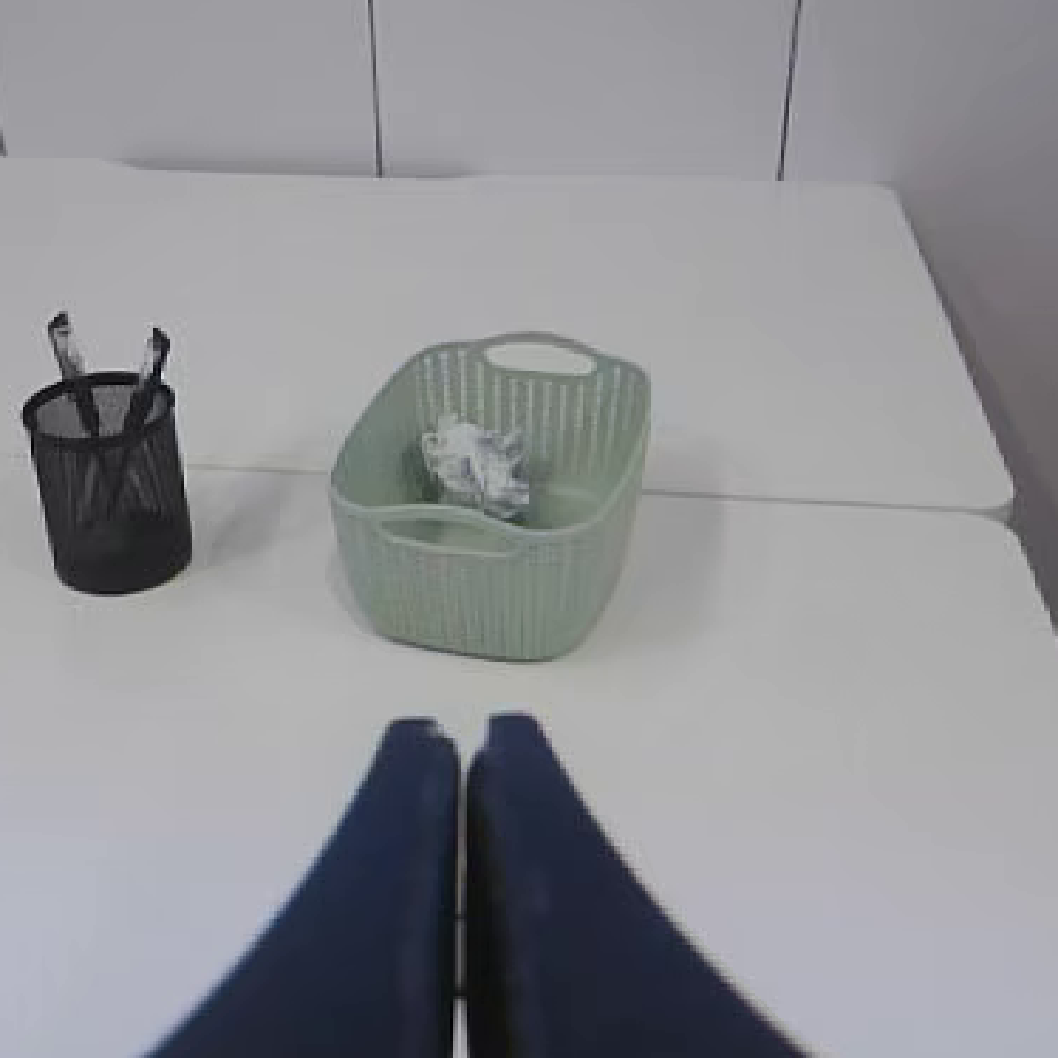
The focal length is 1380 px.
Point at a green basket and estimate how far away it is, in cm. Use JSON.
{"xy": [451, 578], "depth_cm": 69.3}
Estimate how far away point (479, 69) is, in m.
1.341
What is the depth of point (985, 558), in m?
0.801
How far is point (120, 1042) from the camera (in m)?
0.528
